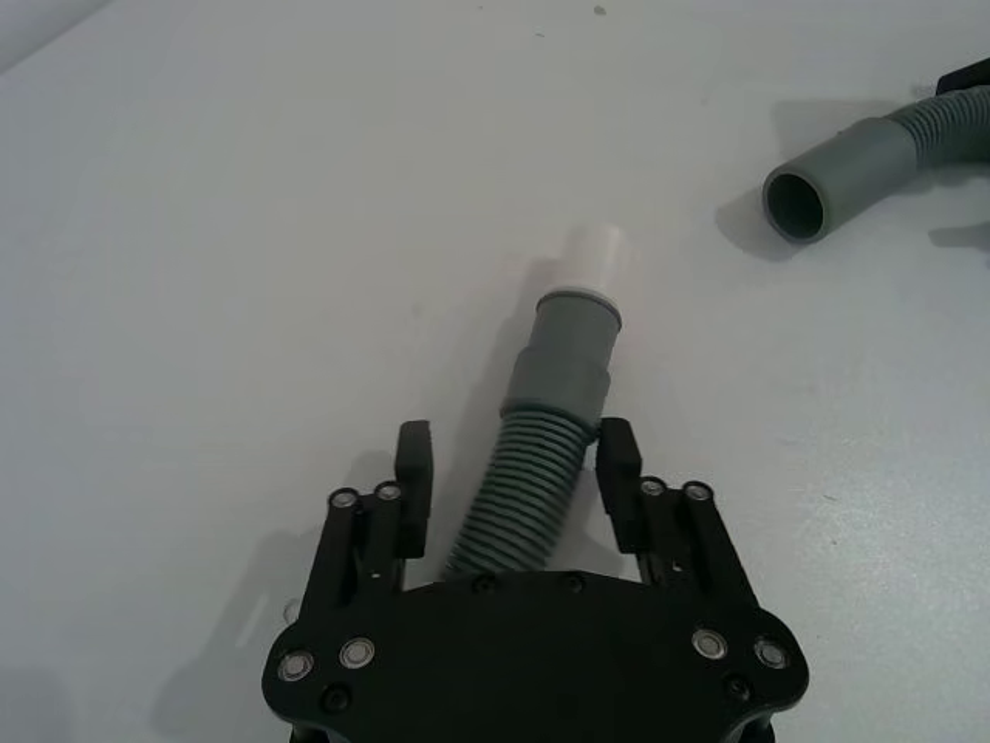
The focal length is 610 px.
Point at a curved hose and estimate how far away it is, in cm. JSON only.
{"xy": [826, 177], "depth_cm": 19.0}
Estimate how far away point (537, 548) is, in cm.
14.4
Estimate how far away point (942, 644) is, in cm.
15.9
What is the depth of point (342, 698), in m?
0.090
